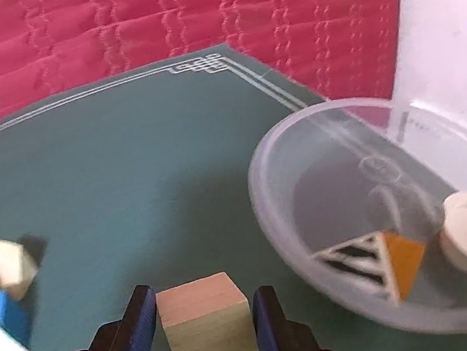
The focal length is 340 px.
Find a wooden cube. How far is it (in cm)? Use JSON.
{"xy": [206, 315], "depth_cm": 11.0}
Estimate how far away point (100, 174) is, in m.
0.298
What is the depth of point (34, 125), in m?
0.393
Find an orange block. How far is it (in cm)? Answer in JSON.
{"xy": [406, 252], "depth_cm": 17.0}
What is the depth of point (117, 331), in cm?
9.2
